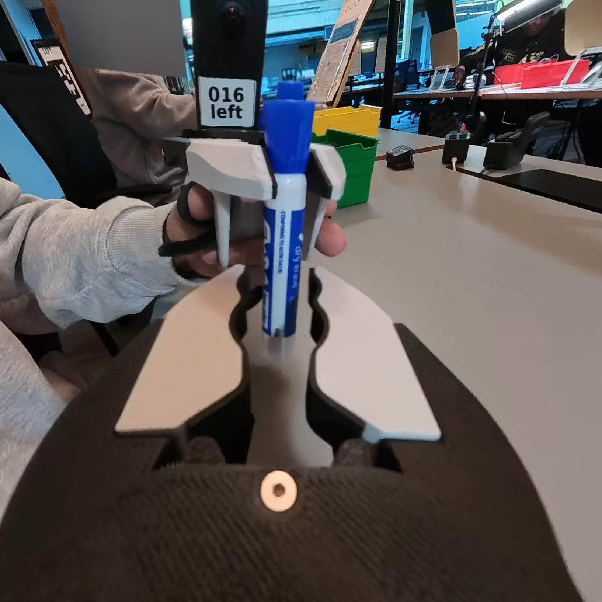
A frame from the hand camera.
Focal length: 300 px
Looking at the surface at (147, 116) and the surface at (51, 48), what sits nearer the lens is the surface at (147, 116).
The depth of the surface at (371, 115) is 80.3 cm.
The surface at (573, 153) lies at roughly 212.9 cm from the camera.
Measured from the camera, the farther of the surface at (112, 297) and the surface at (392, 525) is the surface at (112, 297).
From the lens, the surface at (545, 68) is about 170.6 cm away.
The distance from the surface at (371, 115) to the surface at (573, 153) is 219.2 cm.
